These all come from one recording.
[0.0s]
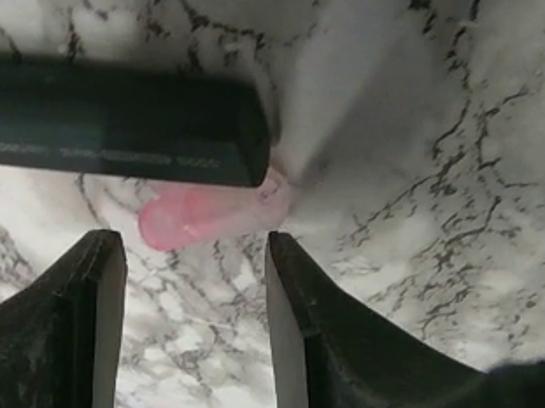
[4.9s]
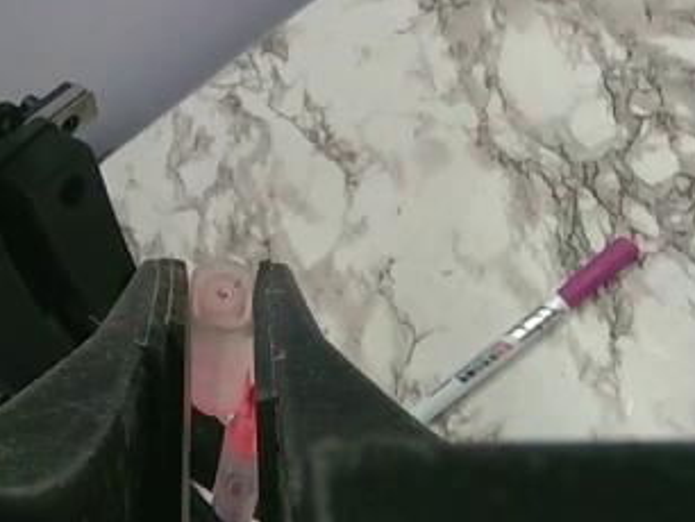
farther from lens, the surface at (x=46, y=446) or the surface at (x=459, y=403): surface at (x=459, y=403)
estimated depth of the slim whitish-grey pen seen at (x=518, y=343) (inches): 17.3
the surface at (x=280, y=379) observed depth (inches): 3.7
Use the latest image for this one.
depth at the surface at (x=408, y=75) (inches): 22.6
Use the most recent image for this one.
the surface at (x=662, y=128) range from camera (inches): 18.3
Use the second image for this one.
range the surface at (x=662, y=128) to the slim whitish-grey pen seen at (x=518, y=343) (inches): 5.3
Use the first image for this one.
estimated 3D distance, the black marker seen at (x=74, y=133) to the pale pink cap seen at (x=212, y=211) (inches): 1.5
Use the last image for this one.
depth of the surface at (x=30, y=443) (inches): 2.9
